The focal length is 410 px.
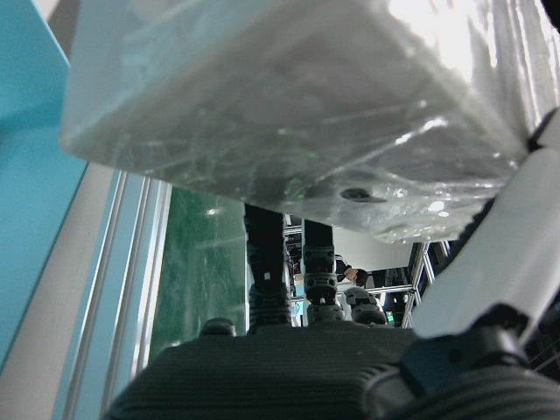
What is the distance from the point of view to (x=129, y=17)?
0.347ft

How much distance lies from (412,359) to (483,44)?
8.0 centimetres

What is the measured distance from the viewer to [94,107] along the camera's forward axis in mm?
103

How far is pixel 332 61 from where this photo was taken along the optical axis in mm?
82

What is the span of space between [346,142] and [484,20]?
48mm

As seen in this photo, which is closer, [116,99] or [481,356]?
[481,356]

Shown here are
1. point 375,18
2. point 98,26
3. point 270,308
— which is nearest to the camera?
point 375,18

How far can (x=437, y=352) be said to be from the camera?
81mm

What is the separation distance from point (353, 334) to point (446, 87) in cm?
6.1

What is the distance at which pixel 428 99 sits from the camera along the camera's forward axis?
0.302 feet

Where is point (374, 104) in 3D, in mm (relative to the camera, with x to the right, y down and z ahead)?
(22, -25, 94)

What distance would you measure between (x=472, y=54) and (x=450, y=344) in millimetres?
67

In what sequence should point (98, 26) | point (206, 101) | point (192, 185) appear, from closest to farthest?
point (206, 101), point (98, 26), point (192, 185)

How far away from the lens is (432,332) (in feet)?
0.276

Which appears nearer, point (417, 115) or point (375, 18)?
point (375, 18)

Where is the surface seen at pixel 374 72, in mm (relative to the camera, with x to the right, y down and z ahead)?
(19, -29, 84)

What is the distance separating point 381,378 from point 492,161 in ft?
0.248

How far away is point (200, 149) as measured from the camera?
0.375 feet

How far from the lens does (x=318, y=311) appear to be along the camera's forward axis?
192mm

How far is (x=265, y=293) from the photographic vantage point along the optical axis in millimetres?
190

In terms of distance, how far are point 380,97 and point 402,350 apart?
5.7 cm

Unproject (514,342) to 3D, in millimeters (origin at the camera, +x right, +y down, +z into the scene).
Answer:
(45, 25, 78)
